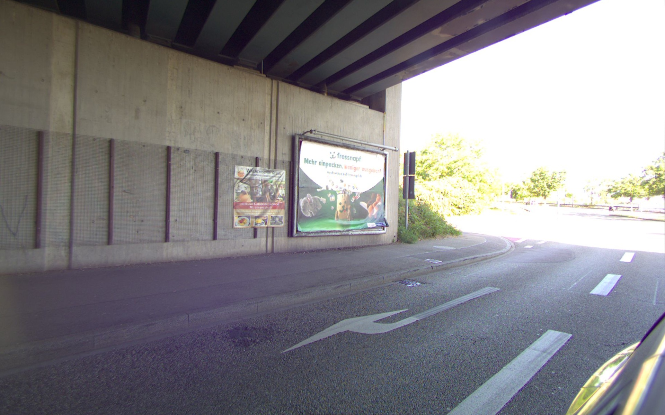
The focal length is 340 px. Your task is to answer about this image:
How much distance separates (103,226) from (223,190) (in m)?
2.52

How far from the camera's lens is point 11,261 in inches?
229

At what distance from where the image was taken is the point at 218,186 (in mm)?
8101

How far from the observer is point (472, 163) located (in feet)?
183

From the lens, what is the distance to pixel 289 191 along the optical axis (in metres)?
9.43

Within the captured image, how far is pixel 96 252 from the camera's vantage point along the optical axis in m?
6.61

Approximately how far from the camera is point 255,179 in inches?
342

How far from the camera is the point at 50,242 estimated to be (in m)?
6.16

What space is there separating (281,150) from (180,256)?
3.61 meters

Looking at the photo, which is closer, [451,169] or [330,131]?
[330,131]

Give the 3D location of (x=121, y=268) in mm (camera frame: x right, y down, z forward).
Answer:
(-3874, 1176, 6434)

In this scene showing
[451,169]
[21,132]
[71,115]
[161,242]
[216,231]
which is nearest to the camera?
[21,132]

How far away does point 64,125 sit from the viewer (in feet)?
20.6

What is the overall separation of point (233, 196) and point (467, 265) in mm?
6314

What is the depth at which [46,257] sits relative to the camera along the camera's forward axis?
6126 millimetres

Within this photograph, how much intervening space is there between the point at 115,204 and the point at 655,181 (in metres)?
61.7

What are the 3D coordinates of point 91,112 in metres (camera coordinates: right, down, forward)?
(-4.48, -1.66, 6.52)

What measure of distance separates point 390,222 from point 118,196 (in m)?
8.42

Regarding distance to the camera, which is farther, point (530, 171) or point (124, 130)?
point (530, 171)

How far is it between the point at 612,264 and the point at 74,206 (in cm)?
1302

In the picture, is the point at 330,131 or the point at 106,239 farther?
the point at 330,131

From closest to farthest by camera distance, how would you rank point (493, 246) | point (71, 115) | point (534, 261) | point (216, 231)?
point (71, 115), point (216, 231), point (534, 261), point (493, 246)

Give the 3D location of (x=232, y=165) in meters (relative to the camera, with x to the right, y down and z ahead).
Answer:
(-2.32, -0.90, 8.33)
